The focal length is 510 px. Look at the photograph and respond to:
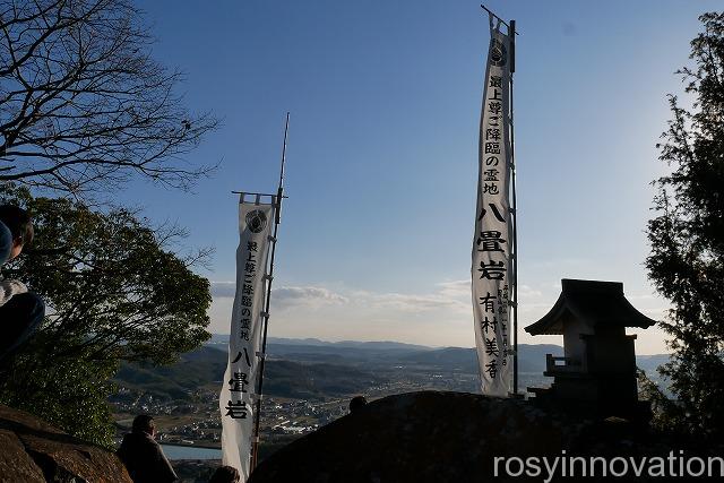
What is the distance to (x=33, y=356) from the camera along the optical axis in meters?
13.1

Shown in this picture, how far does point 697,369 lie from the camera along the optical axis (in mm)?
14766

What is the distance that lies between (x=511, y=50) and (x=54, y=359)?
13.4 metres

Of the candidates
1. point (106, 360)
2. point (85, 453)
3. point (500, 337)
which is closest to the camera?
point (85, 453)

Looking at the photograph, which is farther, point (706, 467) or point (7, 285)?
point (7, 285)

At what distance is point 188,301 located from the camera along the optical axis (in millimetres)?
14711

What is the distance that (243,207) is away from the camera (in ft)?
42.6

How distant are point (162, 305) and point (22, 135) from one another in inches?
270

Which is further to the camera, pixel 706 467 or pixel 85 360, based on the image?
pixel 85 360

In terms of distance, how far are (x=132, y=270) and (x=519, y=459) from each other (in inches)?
496

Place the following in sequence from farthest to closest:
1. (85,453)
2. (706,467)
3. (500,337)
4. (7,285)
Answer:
1. (500,337)
2. (85,453)
3. (7,285)
4. (706,467)

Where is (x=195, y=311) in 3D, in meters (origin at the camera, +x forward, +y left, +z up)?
(15.01, 4.92, -2.07)

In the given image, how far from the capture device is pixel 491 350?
955 centimetres

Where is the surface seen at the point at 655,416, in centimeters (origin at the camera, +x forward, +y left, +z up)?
(1620, -934, -558)

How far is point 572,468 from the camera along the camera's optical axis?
2631 mm

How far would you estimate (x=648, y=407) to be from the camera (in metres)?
10.6

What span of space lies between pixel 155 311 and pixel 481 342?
9405mm

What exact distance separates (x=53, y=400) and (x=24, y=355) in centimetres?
138

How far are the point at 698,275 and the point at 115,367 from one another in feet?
57.4

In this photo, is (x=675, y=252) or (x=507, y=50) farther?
(x=675, y=252)

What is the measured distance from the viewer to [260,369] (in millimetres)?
12195

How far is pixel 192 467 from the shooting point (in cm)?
3906

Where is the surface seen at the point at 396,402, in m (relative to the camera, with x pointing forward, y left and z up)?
(3.51, -0.24, -1.11)
